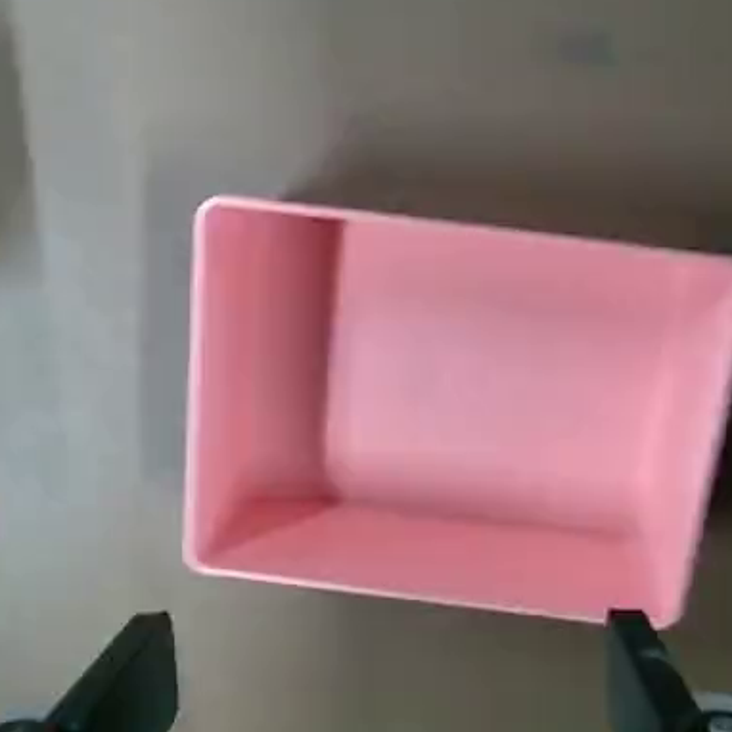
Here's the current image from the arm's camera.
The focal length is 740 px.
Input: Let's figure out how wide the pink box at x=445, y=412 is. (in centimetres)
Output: 32.6 centimeters
